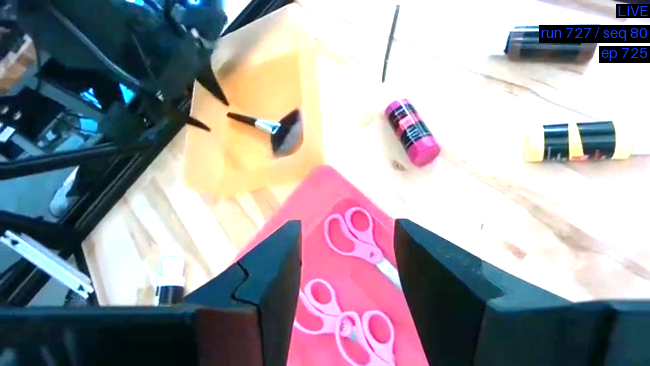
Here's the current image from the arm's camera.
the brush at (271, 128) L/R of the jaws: left
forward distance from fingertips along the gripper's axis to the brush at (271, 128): 384 mm
